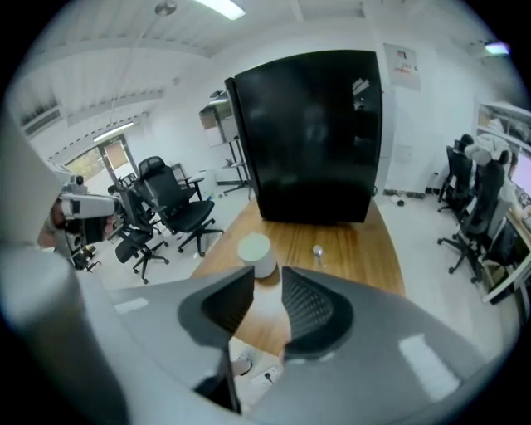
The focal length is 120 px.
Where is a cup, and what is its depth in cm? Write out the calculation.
Position in the image: (255, 254)
Opposite edges: (243, 262), (272, 248)
Size in the image = sqrt((272 - 243)^2 + (262 - 248)^2) = 32 px
Real size: about 7.0 cm
Distance from the camera = focal length * real size / size in the image = 120 * 7.0 / 32 = 26.2 cm
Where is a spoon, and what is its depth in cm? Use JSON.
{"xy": [317, 252], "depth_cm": 32.3}
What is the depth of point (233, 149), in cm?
213.1
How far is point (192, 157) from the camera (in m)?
2.855
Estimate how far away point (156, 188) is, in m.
1.126
